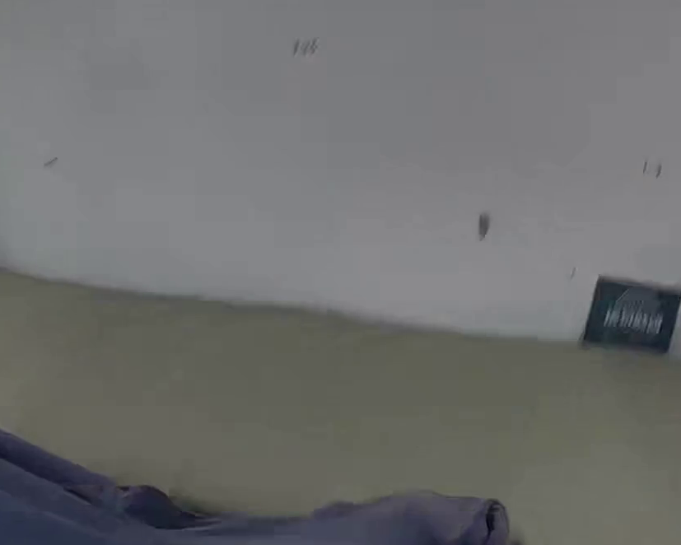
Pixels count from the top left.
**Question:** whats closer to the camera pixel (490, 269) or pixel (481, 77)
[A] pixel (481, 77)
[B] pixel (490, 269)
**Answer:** A

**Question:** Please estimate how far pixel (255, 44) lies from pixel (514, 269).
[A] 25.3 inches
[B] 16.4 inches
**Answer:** A

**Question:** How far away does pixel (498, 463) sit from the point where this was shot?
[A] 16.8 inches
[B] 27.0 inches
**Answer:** A

